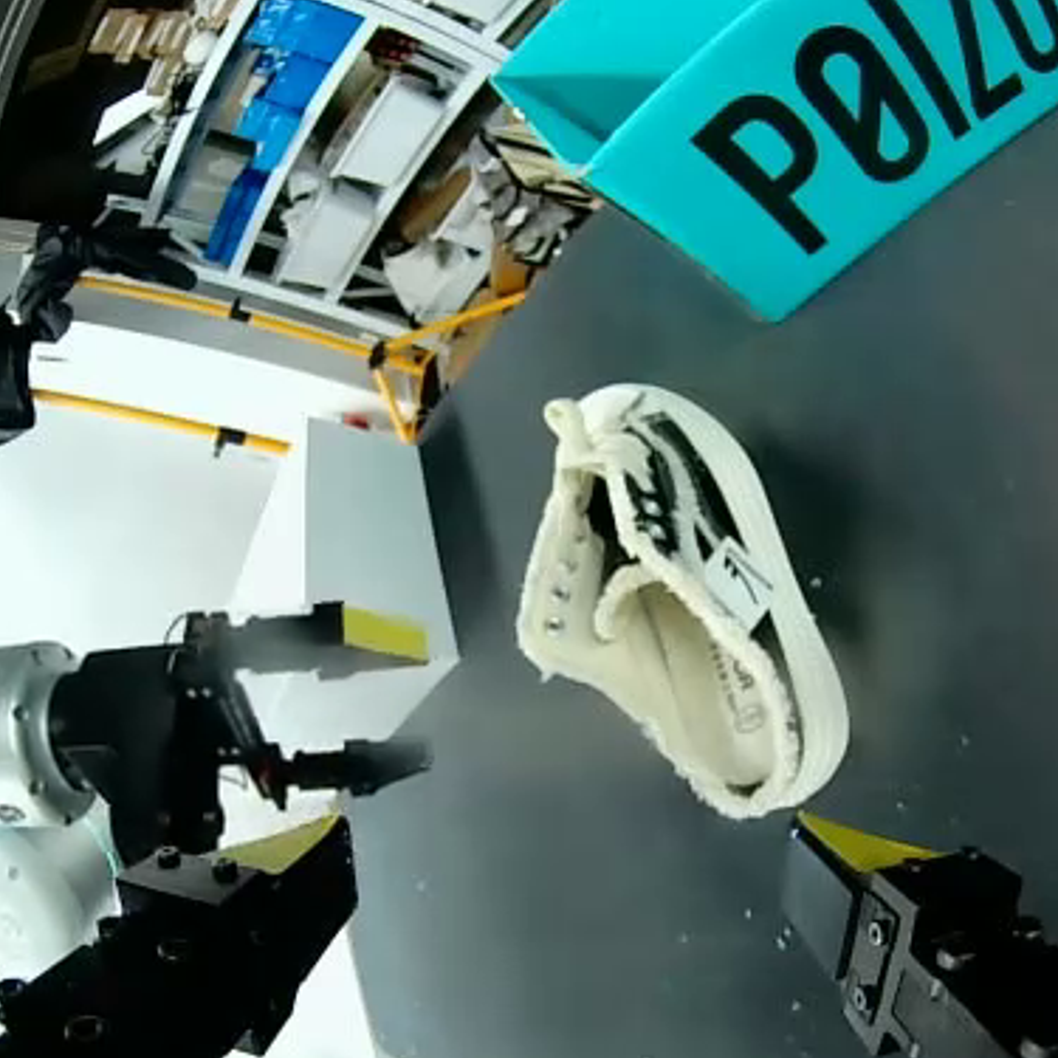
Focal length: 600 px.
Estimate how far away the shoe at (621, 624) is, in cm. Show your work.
Real size ≈ 12.4 cm
Edges: (532, 661), (785, 558)
Size in the image = √((785 - 532)² + (661 - 558)²) = 273 px
Depth = focal length × real size / size in the image = 600 × 12.4 / 273 = 27.3 cm
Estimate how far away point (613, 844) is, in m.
0.353
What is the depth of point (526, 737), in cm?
43.2
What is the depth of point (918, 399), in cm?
23.8
